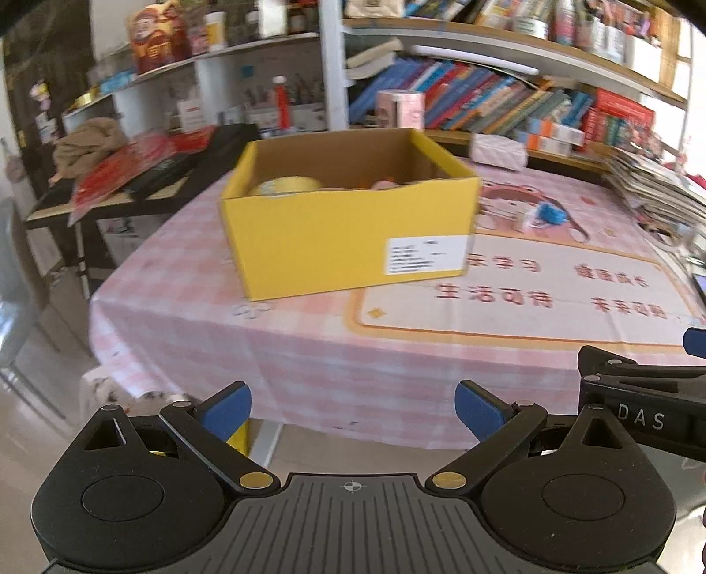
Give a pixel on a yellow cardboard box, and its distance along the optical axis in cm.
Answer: [349, 221], 28.8 centimeters
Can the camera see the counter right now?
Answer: yep
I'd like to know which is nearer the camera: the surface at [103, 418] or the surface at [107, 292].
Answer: surface at [103, 418]
